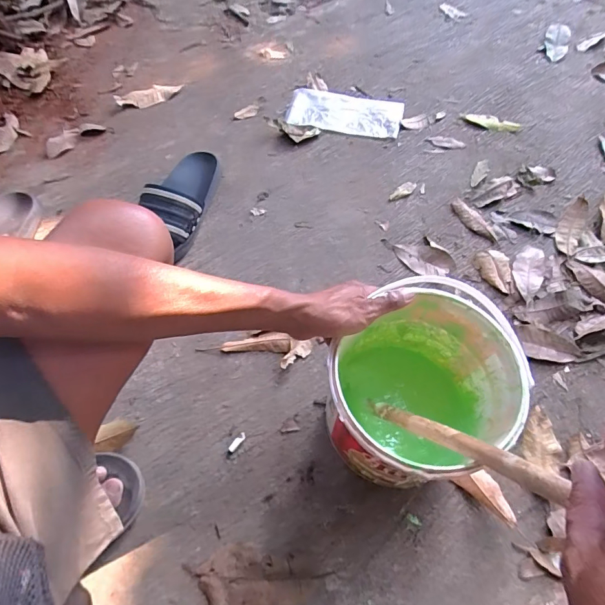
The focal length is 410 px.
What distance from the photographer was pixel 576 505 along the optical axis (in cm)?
20.0

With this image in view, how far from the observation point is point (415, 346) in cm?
55.4

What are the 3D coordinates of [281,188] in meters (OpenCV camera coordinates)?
(-0.040, -0.216, 0.780)

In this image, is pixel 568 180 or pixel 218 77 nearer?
pixel 568 180

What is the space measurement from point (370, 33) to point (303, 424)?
1.020 meters

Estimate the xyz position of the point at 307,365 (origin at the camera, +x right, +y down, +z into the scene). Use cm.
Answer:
(0.8, 9.1, 59.4)

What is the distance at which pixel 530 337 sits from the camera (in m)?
0.606

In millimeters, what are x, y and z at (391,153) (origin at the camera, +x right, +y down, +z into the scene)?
(179, -300, 827)

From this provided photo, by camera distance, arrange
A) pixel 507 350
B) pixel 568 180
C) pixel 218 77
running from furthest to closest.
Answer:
pixel 218 77
pixel 568 180
pixel 507 350

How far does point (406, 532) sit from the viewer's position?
1.619ft

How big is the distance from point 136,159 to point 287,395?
1.844ft

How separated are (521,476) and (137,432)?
0.454 metres

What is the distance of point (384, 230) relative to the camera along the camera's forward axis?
72.4 centimetres

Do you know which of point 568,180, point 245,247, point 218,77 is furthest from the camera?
point 218,77

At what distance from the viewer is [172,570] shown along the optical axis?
472 mm

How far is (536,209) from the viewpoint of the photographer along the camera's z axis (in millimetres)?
751

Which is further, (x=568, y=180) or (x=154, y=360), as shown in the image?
(x=568, y=180)

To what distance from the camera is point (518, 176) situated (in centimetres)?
78.7

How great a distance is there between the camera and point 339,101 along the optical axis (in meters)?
0.903

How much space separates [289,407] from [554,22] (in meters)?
1.233

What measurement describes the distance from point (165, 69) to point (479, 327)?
0.952 m

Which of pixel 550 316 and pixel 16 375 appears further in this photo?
pixel 550 316

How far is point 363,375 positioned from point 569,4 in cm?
128.3
